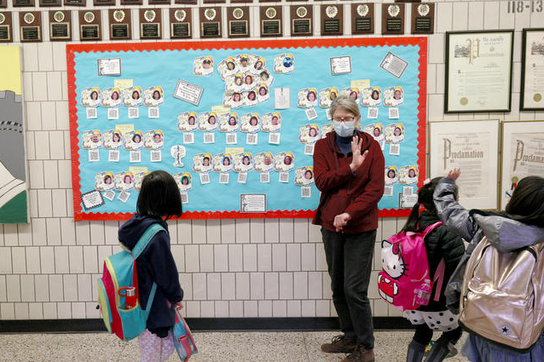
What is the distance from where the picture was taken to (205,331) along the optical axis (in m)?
2.97

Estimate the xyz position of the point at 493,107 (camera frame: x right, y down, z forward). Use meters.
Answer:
(1.51, -0.50, 2.84)

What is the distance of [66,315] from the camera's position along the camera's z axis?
302cm

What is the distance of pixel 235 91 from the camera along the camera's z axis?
9.35 ft

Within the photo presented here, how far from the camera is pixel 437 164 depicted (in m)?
2.86

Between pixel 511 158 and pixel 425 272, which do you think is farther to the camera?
pixel 511 158

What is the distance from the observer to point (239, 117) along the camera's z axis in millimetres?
2865

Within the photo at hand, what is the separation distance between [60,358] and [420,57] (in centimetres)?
304

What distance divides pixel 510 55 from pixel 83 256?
3.26 meters

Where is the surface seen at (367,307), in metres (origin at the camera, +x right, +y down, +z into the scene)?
(0.56, 0.74, 2.43)

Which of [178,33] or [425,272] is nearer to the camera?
[425,272]

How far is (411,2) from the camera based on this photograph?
110 inches

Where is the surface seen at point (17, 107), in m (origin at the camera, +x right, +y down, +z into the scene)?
(-1.74, -0.50, 2.88)

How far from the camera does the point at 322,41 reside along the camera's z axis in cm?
280

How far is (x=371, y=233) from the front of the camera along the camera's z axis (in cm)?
243

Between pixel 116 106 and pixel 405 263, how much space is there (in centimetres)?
214

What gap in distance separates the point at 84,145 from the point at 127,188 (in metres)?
0.42

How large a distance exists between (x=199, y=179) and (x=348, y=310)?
1.32m

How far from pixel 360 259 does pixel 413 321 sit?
50 centimetres

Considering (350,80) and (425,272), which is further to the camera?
(350,80)

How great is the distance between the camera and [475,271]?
4.97ft
